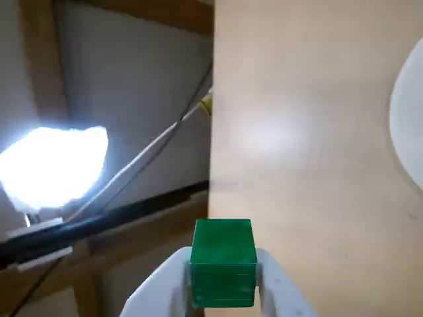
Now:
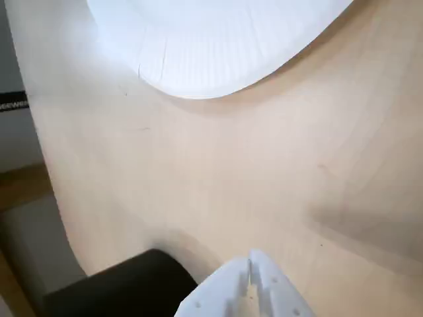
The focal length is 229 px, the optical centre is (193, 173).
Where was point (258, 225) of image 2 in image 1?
out of view
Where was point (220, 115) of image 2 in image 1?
out of view
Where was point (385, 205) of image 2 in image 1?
out of view
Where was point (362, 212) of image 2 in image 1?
out of view
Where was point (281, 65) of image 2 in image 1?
out of view
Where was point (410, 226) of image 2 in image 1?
out of view
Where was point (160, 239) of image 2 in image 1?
out of view
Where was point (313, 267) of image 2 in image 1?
out of view
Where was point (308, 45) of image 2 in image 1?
out of view
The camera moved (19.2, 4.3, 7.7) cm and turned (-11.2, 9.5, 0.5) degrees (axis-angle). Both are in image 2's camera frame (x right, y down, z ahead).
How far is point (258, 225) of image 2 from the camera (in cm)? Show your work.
In image 1: out of view, so can't triangulate
Depth ≈ 10.4 cm
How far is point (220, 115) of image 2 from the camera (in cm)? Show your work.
In image 1: out of view, so can't triangulate
Depth ≈ 9.8 cm
